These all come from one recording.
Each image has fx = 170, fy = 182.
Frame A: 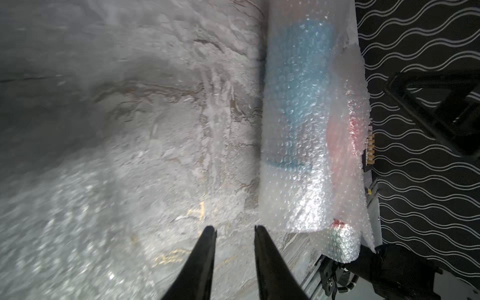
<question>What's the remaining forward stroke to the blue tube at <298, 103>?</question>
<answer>~14.4 cm</answer>
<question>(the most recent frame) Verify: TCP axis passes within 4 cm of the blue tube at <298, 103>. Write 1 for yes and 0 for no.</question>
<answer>0</answer>
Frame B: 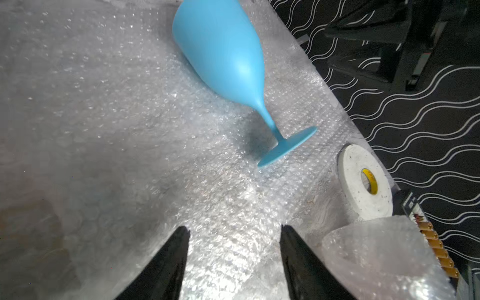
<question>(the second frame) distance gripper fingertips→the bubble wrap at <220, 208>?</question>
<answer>~7.6 cm</answer>
